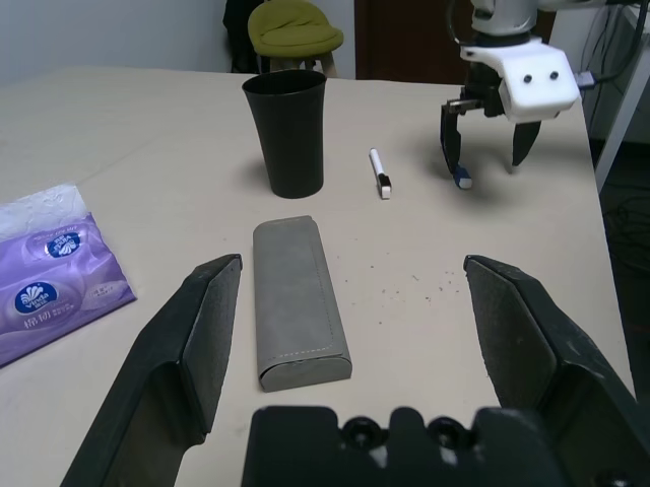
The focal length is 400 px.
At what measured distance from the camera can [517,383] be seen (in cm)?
9.1

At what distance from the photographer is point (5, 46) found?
1223mm

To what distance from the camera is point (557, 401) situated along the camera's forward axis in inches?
3.13

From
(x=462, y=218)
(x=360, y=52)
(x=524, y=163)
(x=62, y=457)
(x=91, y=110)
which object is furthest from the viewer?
(x=360, y=52)

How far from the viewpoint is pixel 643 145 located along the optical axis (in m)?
1.820

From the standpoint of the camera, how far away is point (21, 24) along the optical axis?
124.9 cm

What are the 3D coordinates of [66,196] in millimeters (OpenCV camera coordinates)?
(-197, -37, 302)

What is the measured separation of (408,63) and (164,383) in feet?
7.064

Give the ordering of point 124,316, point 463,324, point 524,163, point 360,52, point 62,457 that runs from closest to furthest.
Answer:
point 62,457, point 463,324, point 124,316, point 524,163, point 360,52

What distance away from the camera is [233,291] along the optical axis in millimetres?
120

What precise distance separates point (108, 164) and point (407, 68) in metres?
1.799

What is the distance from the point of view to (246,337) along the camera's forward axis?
0.284 meters

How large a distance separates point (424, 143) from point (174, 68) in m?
1.657

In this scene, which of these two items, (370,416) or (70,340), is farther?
(70,340)

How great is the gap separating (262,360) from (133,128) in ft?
1.733

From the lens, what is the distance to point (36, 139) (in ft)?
2.027

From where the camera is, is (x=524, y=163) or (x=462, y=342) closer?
(x=462, y=342)

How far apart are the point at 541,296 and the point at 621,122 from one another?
1.518m

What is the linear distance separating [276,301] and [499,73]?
247 mm

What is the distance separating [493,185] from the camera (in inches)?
16.48

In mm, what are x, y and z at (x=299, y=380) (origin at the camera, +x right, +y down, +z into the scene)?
(-16, 84, 248)

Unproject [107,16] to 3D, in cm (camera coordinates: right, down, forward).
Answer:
(-81.1, -85.2, 147.3)
